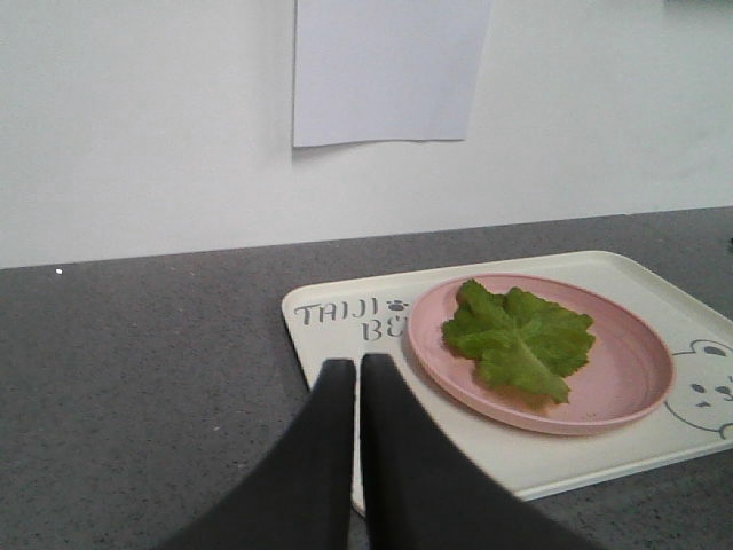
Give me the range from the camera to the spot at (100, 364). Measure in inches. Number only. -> 17.6
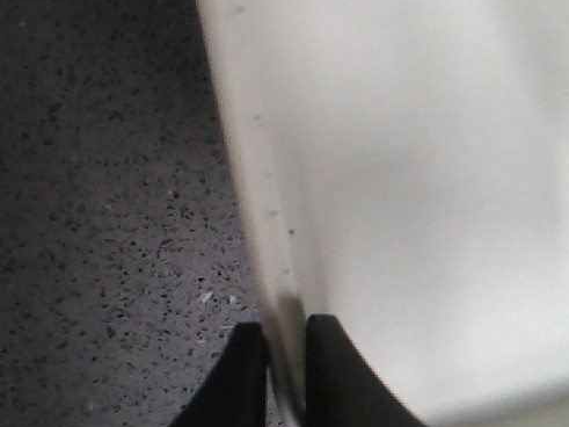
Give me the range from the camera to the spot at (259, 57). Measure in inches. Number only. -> 5.8
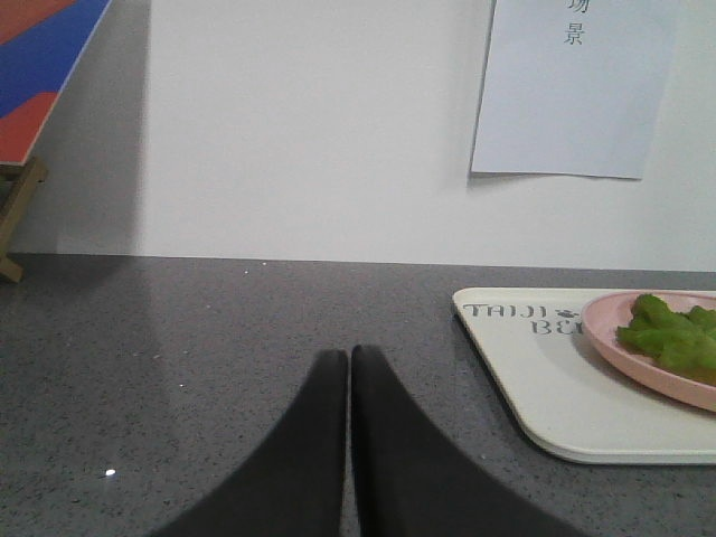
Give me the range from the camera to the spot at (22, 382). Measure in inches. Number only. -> 15.3
